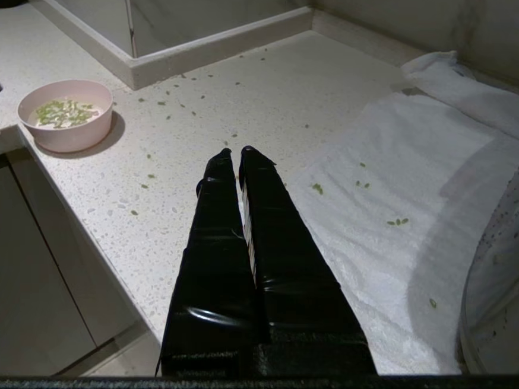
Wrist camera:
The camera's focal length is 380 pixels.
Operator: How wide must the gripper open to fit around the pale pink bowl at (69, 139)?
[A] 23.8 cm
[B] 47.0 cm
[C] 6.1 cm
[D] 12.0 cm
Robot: D
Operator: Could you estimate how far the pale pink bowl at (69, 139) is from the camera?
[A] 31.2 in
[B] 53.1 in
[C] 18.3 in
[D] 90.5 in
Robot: C
